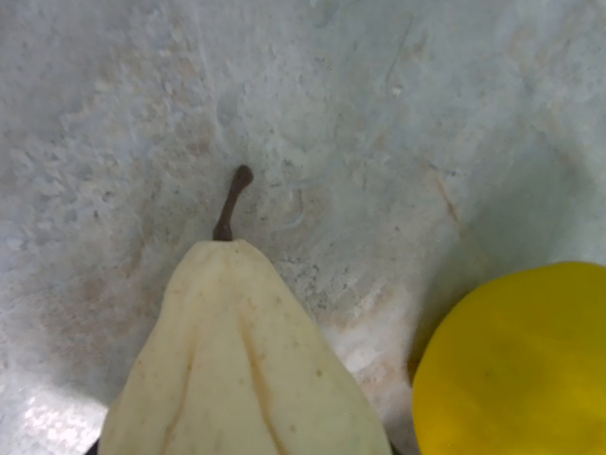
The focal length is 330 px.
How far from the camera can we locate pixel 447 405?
0.11 metres

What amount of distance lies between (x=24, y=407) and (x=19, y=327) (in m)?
0.02

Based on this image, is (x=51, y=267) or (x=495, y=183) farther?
(x=495, y=183)

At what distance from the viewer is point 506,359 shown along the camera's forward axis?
108 mm

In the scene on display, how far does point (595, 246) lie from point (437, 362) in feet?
0.33

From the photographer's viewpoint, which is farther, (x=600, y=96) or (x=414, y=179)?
(x=600, y=96)

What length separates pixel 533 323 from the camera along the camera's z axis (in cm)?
11.0

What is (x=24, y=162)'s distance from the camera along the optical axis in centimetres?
6.8

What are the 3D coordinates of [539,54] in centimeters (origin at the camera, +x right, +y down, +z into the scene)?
(7.5, -5.3, 13.0)

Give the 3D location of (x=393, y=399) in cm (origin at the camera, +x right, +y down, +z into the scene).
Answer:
(3.5, 6.5, 14.2)

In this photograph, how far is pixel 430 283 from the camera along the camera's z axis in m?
0.13

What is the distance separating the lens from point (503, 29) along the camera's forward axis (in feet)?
0.40

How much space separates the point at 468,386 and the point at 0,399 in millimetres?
136

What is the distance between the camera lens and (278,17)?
89 mm

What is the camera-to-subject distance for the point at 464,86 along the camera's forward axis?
4.72 inches

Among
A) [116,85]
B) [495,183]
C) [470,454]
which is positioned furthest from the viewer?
[495,183]

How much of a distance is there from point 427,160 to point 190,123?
78 mm
